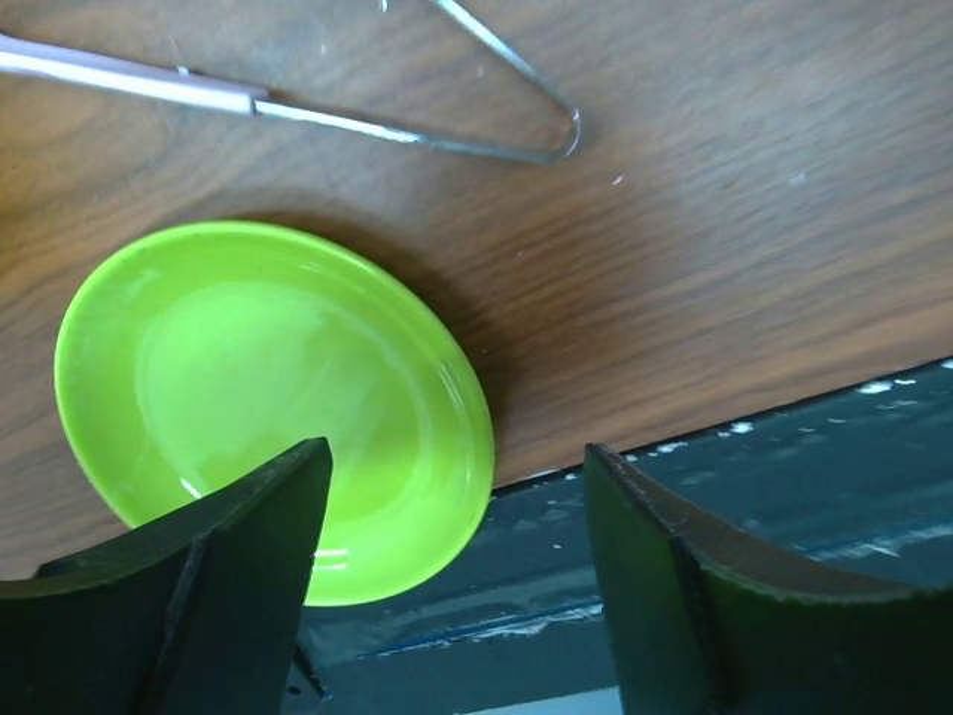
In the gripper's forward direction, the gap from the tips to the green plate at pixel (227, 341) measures 5.6 centimeters.
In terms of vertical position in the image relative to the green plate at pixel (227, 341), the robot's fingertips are further down.
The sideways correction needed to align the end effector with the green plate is 7.9 centimeters left.
